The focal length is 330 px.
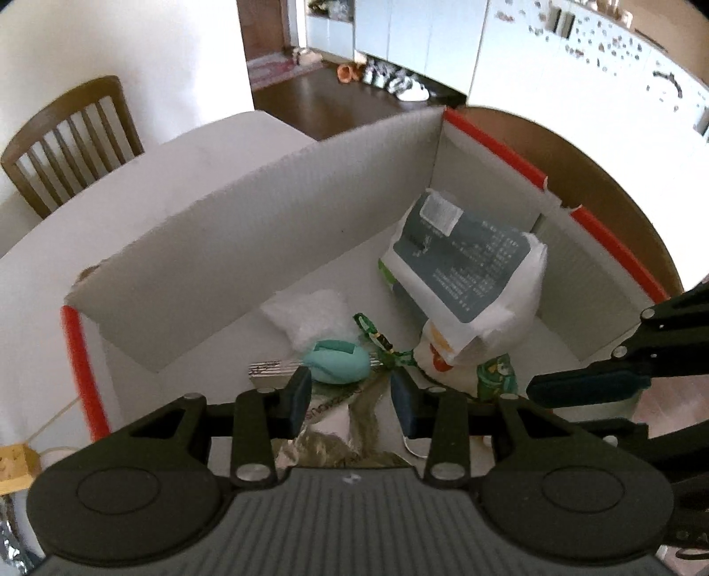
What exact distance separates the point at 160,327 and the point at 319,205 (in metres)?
0.13

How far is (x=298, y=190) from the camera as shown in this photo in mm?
191

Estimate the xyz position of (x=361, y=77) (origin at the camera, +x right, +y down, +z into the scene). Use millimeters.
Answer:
(77, -1547, 2002)

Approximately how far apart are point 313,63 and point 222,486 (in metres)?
2.84

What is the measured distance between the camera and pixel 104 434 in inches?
3.95

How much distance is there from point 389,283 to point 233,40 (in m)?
1.11

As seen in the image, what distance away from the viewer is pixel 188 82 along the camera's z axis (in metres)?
0.84

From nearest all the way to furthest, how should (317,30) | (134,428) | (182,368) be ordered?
1. (134,428)
2. (182,368)
3. (317,30)

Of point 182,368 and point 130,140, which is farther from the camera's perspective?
point 130,140

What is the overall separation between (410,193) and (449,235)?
3.27 inches

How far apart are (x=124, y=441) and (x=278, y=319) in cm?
15.5

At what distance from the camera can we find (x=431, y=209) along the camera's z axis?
8.44 inches

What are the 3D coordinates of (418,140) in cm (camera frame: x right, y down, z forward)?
(4.9, -11.2, 22.0)

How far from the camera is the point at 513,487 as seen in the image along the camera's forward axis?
0.159 feet

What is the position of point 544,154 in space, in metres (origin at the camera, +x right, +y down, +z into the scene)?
(0.264, -0.191, 0.368)

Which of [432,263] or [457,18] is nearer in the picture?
[432,263]

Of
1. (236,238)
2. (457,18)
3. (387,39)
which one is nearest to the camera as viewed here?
(236,238)

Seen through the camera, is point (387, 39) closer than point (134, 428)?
No

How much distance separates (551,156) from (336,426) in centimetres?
42.7

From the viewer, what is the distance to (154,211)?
0.30m

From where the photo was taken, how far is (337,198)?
0.713 ft

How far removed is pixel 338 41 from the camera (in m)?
1.99

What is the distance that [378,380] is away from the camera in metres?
0.20
